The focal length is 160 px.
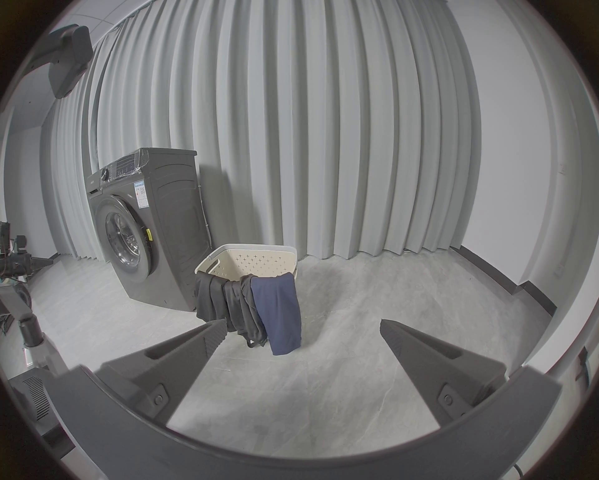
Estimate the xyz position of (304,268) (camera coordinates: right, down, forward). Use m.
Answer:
(0.035, 0.207, 1.164)

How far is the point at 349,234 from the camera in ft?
3.767

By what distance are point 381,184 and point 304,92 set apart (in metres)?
0.792

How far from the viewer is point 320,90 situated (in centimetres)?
77.1

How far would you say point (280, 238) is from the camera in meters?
1.205

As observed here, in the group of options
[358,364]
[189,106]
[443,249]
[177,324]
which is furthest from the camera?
[443,249]

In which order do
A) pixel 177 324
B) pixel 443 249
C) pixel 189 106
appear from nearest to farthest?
pixel 177 324, pixel 189 106, pixel 443 249

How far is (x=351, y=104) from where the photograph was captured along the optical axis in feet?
2.642

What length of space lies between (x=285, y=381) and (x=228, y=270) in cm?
54.8

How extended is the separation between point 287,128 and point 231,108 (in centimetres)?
38.2

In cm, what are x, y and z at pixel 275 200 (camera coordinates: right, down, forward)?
(-16.4, -26.6, 107.2)

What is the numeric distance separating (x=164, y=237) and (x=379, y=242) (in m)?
1.354

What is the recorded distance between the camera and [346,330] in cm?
67.7

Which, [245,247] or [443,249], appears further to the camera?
[443,249]

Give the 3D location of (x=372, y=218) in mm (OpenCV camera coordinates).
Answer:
(540, -160, 1150)

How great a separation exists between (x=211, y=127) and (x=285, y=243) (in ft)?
3.227

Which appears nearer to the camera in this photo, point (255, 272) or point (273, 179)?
point (255, 272)

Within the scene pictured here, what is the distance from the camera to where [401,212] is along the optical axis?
3.659ft

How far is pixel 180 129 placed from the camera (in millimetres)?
815

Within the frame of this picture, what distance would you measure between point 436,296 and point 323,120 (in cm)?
128.1

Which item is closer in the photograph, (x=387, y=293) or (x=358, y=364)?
(x=358, y=364)

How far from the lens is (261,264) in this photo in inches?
29.82

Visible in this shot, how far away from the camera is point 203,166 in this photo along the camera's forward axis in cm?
92.1
